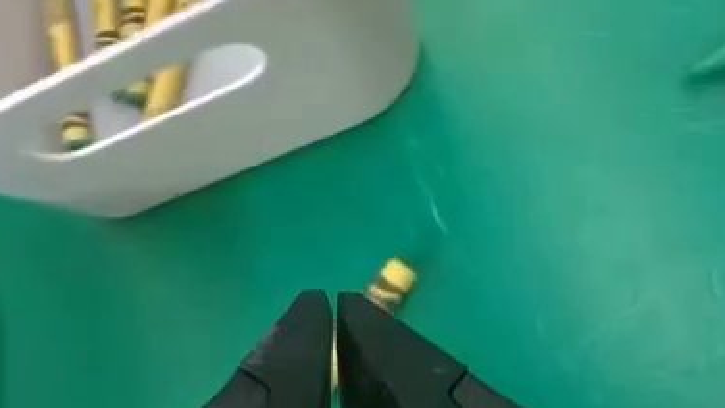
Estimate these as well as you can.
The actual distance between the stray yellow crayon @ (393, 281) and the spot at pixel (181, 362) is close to 6.7 cm.
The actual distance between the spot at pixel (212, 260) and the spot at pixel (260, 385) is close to 11.8 cm.
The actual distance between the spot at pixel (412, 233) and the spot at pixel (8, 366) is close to 13.8 cm.
